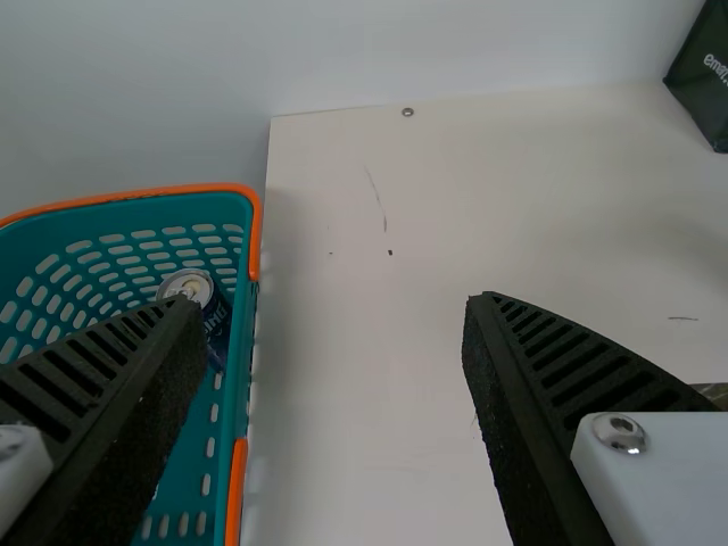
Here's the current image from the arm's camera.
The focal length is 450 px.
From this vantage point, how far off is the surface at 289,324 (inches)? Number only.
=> 15.6
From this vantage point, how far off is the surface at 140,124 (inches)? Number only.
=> 21.6
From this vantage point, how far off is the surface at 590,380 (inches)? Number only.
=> 3.3
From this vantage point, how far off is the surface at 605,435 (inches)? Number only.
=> 2.6
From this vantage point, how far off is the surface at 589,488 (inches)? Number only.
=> 2.5
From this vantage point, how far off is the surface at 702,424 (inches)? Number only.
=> 2.6
